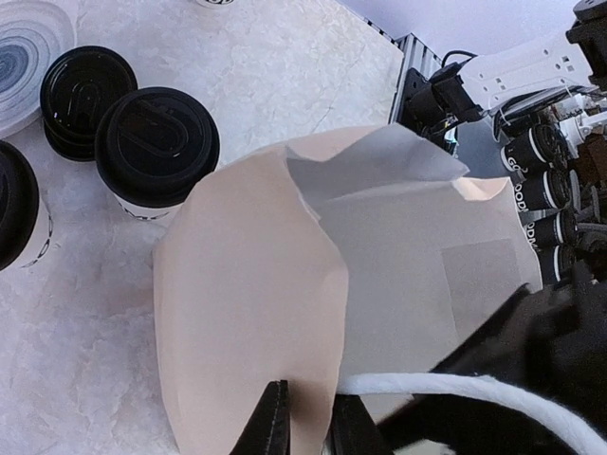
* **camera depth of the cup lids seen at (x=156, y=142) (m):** 0.196
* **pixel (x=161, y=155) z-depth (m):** 0.196
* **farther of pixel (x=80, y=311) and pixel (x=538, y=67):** pixel (x=538, y=67)
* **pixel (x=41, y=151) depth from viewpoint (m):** 0.251
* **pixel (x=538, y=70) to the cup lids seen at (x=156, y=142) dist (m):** 0.397
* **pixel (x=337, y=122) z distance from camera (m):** 0.435
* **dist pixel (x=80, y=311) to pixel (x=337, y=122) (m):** 0.377
